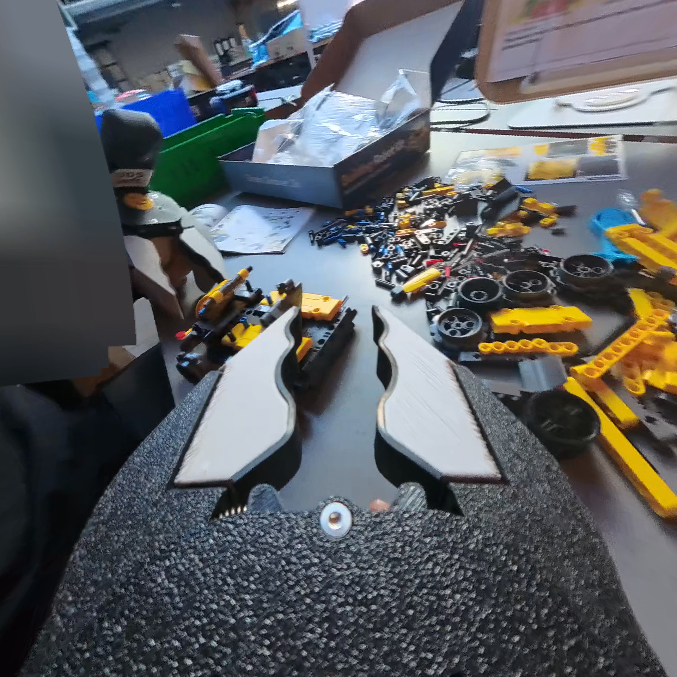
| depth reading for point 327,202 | 16.2 in. |
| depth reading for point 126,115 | 9.5 in. |
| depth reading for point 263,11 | 180.4 in. |
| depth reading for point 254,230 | 17.2 in. |
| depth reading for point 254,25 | 184.3 in. |
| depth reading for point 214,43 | 193.0 in. |
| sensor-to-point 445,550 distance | 1.9 in. |
